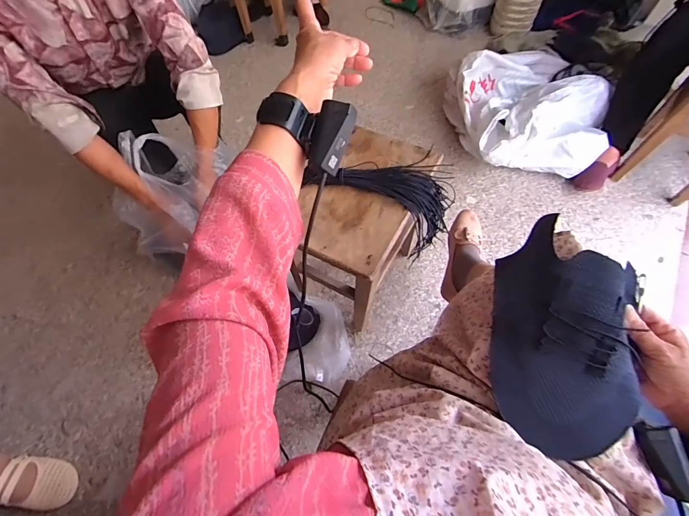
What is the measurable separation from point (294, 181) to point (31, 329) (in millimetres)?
1096

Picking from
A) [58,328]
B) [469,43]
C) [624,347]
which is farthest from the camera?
[469,43]

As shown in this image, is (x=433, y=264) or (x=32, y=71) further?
(x=433, y=264)

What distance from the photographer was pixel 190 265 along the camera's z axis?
0.261 m

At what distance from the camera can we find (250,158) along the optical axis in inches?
11.63

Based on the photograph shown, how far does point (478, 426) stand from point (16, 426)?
3.682 feet

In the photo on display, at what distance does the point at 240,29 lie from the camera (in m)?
1.683

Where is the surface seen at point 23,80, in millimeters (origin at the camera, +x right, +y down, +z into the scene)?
(-659, -364, 677)

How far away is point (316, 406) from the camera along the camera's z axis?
85.5cm

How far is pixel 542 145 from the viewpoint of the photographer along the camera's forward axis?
113.7cm

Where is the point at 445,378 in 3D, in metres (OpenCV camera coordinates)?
(0.128, 0.153, 0.420)

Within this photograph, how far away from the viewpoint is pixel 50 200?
4.024ft

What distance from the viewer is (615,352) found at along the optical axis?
14.22 inches

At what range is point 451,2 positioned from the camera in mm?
1574

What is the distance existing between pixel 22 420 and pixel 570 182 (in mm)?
1829

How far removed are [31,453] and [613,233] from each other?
5.818 ft

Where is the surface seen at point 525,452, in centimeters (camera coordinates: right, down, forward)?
(16.5, 17.8, 30.2)

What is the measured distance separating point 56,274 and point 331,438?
110.6 cm

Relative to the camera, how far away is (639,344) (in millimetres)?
385

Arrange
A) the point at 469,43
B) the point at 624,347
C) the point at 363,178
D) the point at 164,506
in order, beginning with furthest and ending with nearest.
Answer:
the point at 469,43 → the point at 363,178 → the point at 624,347 → the point at 164,506

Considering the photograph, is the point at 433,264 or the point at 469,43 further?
the point at 469,43

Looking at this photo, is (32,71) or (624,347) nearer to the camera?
(624,347)

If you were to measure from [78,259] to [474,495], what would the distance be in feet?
4.248
